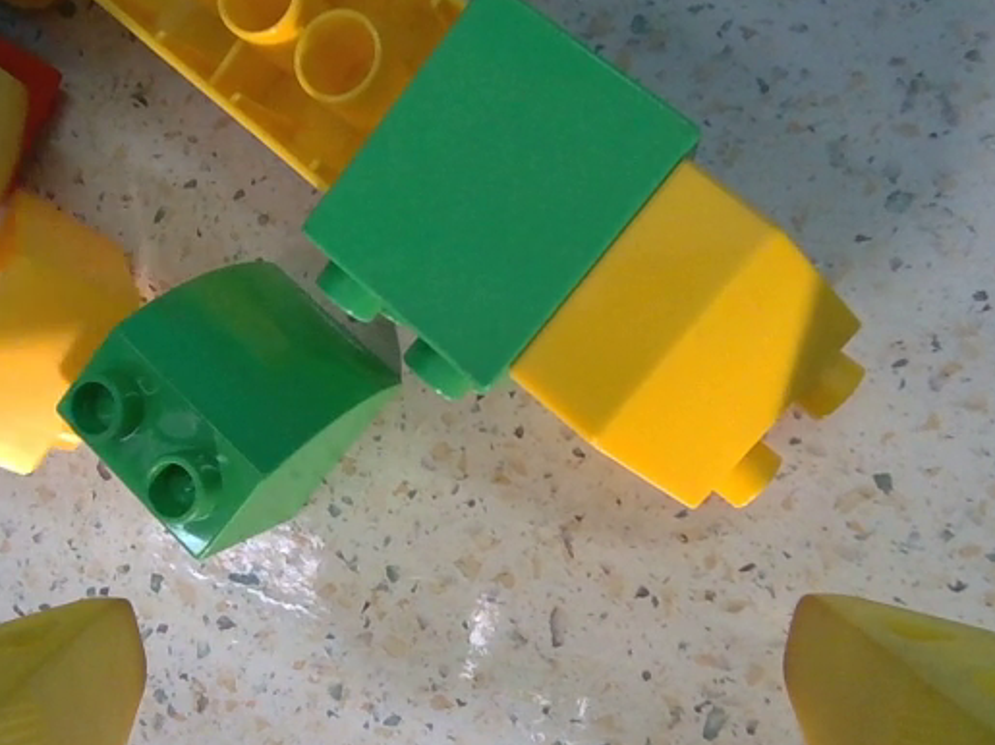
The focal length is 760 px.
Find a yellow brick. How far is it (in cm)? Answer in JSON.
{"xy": [679, 342], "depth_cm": 8.4}
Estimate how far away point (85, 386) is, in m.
0.103
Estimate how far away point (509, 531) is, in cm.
12.0
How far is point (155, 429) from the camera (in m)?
0.102
